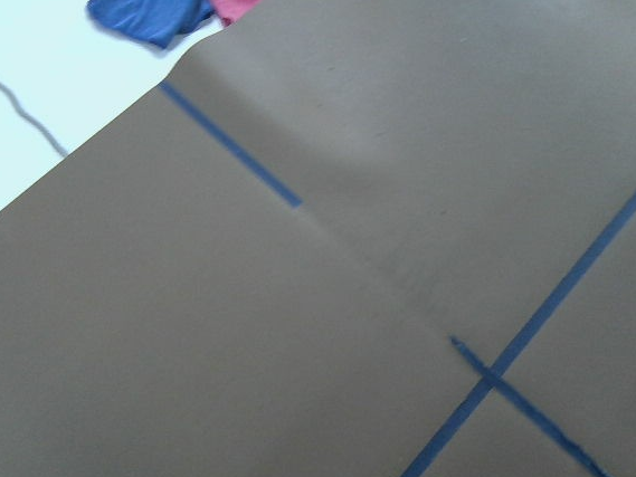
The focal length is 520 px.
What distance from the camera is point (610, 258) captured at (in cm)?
41.2

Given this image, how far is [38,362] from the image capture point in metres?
0.417

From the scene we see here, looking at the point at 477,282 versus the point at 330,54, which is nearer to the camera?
the point at 477,282

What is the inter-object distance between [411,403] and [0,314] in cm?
34.3

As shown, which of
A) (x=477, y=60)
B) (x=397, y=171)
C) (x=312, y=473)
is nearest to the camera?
(x=312, y=473)

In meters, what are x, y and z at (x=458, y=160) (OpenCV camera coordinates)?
(0.122, -0.068, 0.451)

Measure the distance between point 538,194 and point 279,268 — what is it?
224 millimetres

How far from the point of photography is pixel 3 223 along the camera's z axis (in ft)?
1.518

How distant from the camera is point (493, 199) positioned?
1.433 feet

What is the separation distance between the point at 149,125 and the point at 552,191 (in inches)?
14.37

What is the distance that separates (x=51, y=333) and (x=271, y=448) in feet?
0.665

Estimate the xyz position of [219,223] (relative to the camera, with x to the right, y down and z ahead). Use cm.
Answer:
(-8.5, -1.3, 44.8)

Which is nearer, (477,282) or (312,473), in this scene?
(312,473)

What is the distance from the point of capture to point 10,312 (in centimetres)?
43.4

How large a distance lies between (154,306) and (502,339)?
27.7cm

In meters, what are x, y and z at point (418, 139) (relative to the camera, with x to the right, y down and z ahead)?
(0.089, -0.088, 0.461)

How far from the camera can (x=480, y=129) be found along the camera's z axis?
46.1cm

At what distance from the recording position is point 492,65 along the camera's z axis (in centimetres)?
48.2

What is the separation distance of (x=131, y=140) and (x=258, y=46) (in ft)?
0.503

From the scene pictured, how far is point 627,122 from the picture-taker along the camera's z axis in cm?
45.3

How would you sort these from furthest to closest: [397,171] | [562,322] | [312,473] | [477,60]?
[477,60]
[397,171]
[562,322]
[312,473]

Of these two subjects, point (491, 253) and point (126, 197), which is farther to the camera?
point (126, 197)

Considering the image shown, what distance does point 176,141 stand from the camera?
0.479 meters
